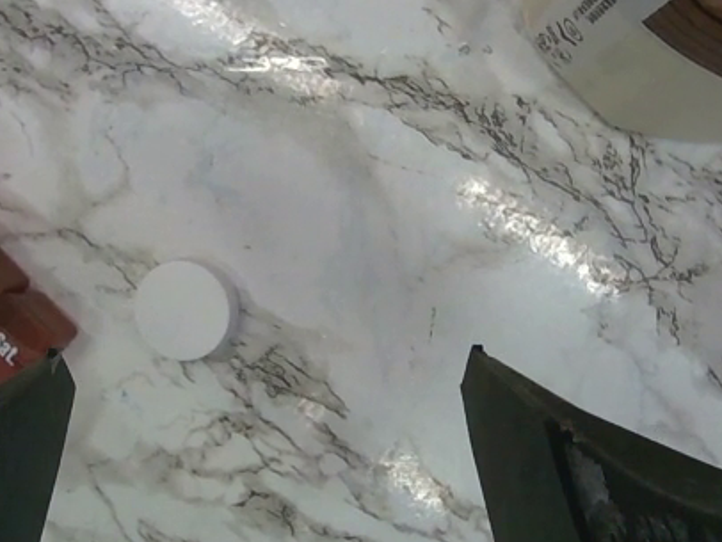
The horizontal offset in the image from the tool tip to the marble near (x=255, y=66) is 7 mm to the left.
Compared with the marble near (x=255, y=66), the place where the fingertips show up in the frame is lower.
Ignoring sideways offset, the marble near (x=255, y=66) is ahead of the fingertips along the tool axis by 150 mm.
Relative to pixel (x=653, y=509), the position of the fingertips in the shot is higher.
